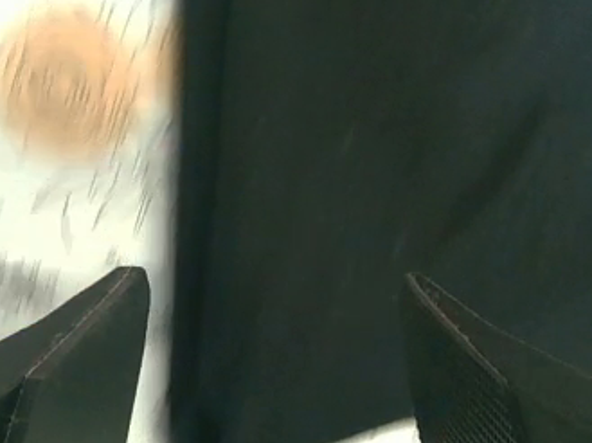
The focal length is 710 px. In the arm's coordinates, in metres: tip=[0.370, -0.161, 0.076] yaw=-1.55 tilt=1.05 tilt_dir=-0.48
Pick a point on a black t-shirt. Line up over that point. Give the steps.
Black t-shirt: pixel (418, 42)
Spot straight below the gripper: (128, 262)
Offset right in the picture ≈ 0.109 m
Offset up in the picture ≈ 0.074 m
Picture right, in the arm's axes = (cos(yaw), sin(yaw)) = (cos(-1.55), sin(-1.55)) = (0.021, -1.000)
Picture up, in the arm's axes = (-sin(yaw), cos(yaw)) = (1.000, 0.021)
Move = offset right × picture right + offset up × picture up = 0.109 × (0.021, -1.000) + 0.074 × (1.000, 0.021) = (0.076, -0.107) m
Goal = tip + move = (0.370, -0.161) + (0.076, -0.107) = (0.446, -0.268) m
Length of the move = √(0.076² + (-0.107)²) = 0.131 m
Lined up to begin with (within 0.02 m)? 0.131 ≥ 0.02, so no
